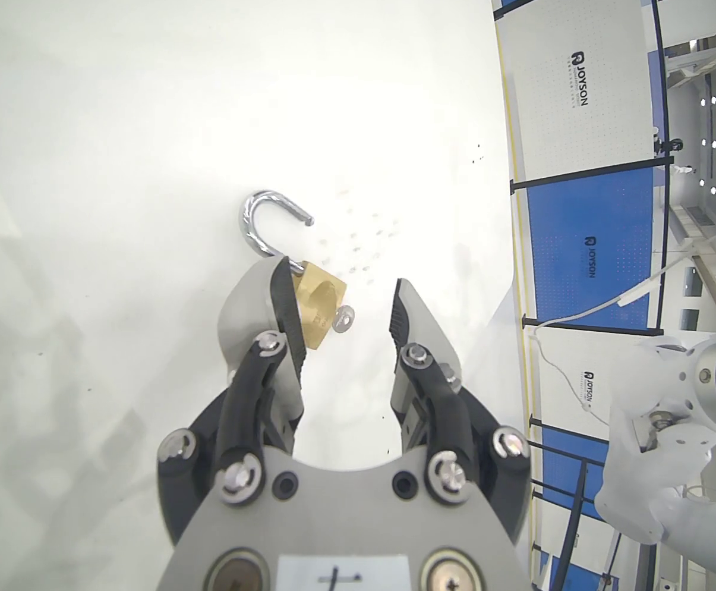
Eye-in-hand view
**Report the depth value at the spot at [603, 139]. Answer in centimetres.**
Around 208.4 cm.

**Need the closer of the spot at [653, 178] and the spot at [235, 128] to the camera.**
The spot at [235, 128].

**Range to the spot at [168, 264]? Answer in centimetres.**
Around 11.8 cm.

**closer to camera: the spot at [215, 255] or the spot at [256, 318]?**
The spot at [256, 318].

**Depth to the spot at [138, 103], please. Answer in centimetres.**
Around 10.4 cm.

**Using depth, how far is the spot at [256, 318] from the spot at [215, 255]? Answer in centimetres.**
Around 6.1 cm.

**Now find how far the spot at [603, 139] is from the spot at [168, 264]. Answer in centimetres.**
Around 305.1 cm.

